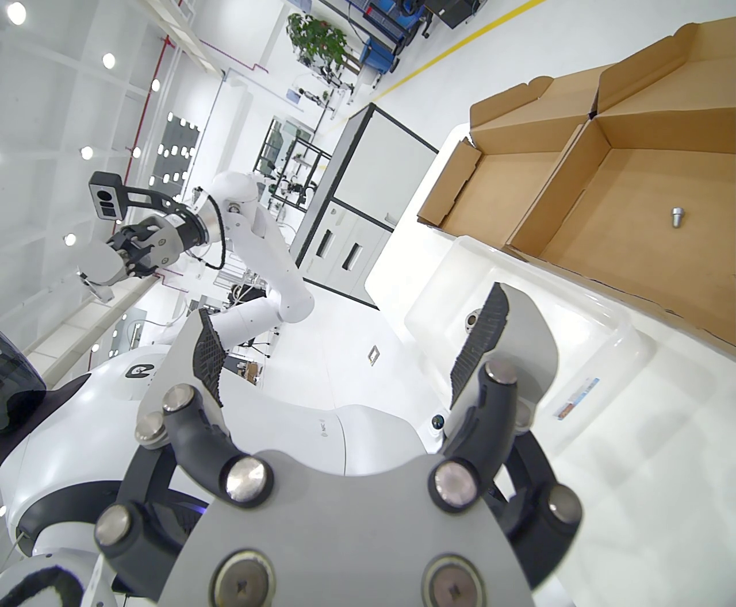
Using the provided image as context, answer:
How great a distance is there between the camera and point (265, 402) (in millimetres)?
495

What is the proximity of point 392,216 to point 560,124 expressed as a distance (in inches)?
28.85

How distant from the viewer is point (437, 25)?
3.357 meters

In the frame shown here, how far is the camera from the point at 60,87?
3234 millimetres

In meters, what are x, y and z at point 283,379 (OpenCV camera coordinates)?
(-0.973, 1.179, 3.924)

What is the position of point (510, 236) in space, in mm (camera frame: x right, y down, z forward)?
(248, -94, 417)

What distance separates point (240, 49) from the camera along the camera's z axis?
4520 mm

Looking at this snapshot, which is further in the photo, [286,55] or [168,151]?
[168,151]

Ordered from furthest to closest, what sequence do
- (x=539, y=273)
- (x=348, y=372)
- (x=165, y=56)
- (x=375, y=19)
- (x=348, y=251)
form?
(x=165, y=56) > (x=375, y=19) > (x=348, y=372) > (x=348, y=251) > (x=539, y=273)

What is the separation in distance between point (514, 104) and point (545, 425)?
72.6 cm

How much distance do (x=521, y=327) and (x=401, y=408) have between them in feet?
5.861

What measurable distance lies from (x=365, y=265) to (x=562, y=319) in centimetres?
85.8

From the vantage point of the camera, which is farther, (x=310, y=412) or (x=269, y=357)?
(x=269, y=357)

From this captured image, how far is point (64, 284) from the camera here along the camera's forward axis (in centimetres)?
458.8

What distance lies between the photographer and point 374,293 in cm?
95.2

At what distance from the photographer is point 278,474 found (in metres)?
0.060

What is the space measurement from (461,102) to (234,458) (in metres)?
2.927

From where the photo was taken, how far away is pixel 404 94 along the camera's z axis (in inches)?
139.45

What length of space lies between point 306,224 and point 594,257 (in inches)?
40.21

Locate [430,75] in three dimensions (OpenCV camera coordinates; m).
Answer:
(0.929, -2.578, 3.048)

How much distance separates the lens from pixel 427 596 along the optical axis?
0.140 ft

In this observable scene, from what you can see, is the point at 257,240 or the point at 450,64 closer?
the point at 257,240

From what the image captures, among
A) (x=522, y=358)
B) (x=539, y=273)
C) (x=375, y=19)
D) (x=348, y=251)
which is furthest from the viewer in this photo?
(x=375, y=19)
